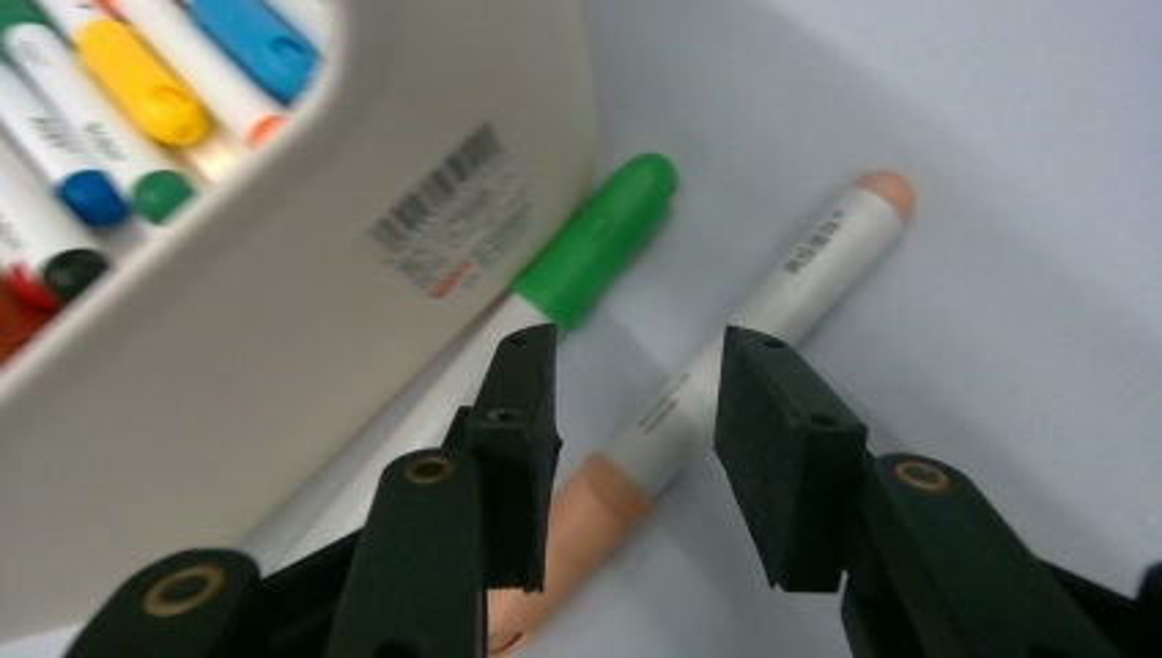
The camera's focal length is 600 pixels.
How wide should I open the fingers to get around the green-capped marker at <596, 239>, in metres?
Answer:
0.017 m.
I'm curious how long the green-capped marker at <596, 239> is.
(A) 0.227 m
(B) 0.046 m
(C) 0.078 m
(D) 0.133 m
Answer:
B
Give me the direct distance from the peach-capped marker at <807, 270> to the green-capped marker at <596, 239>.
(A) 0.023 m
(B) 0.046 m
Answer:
B
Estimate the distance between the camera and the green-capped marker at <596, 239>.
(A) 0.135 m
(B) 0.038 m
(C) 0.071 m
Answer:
A
